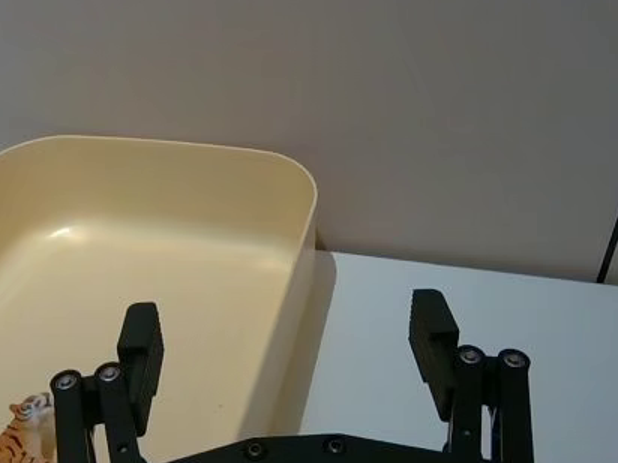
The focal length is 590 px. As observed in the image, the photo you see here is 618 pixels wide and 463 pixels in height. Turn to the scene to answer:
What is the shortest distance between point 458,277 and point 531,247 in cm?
5.3

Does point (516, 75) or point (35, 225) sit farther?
point (35, 225)

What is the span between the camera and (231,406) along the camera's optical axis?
34.3 cm

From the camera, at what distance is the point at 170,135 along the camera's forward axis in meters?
0.409

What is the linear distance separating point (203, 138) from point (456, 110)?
169mm

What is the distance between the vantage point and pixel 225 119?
0.388m

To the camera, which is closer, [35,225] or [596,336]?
[596,336]

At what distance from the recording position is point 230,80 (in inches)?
14.43

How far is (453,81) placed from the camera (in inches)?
13.29

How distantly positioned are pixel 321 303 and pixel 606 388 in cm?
17.3

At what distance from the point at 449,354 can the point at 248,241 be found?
0.278 m

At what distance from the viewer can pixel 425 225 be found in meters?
0.415

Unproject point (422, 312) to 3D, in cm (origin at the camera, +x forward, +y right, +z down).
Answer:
(17.2, 3.2, 2.3)

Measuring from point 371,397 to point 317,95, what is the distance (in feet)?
0.598

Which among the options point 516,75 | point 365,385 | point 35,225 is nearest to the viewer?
point 516,75

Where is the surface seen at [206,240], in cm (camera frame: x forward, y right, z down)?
(43.3, -7.6, 0.6)

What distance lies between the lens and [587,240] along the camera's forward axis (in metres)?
0.395

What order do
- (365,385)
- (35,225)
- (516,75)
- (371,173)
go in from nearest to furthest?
1. (516,75)
2. (365,385)
3. (371,173)
4. (35,225)

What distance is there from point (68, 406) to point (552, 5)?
0.939ft

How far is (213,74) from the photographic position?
365mm

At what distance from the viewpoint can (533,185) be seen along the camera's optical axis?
375 millimetres

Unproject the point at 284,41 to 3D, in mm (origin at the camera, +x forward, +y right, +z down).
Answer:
(340, -15, -112)
